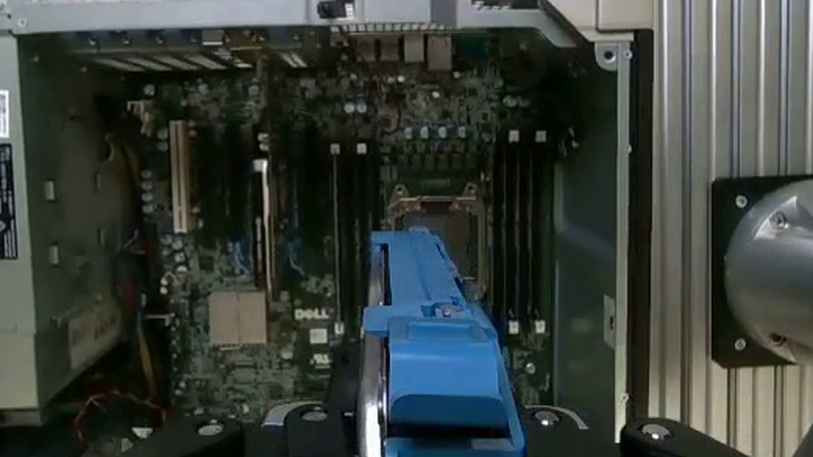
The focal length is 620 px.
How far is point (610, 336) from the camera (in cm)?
37.4
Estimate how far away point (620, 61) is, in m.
0.331
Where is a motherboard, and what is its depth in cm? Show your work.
Pixel: (305, 125)
Endpoints: (149, 237), (548, 217)
Apparent span = sqrt((548 - 149)^2 + (237 - 217)^2) = 400 px
Actual span: about 31.6 cm
Depth = focal length * actual span / apparent span = 620 * 31.6 / 400 = 49.0 cm
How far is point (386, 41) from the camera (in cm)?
45.6
